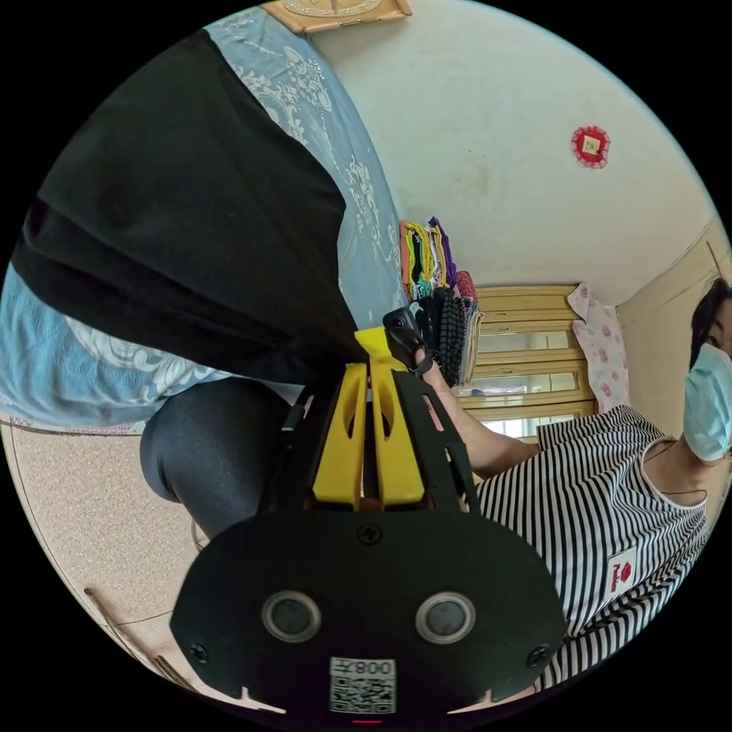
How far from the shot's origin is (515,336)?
2.38 m

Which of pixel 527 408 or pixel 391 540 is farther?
pixel 527 408

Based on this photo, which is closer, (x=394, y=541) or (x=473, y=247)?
(x=394, y=541)

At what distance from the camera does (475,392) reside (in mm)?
2577

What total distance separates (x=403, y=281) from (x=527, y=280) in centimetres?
215.7

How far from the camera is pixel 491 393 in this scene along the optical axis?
2483 millimetres

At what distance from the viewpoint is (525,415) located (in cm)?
224.6

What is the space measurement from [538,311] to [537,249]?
2.784 feet

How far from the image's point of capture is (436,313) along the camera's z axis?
4.374 ft

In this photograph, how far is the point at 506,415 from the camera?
2.34 meters

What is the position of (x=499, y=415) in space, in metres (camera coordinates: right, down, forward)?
(1.638, 0.519, 2.382)

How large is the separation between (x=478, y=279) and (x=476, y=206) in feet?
3.82

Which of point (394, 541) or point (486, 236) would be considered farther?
point (486, 236)

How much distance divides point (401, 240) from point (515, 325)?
187.0 cm

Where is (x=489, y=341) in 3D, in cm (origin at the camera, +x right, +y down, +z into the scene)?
(156.7, -41.8, 250.1)

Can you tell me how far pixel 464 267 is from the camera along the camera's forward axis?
2.16m

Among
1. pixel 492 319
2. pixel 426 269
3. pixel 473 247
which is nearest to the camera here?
pixel 426 269

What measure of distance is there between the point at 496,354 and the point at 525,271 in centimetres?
115.9

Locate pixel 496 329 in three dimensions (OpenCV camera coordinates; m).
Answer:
(1.625, -0.555, 2.411)

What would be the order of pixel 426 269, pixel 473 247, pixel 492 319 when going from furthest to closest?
pixel 492 319, pixel 473 247, pixel 426 269

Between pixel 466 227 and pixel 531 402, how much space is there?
215.9 cm

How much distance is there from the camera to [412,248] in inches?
55.48

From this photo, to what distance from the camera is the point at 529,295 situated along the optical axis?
2.27m
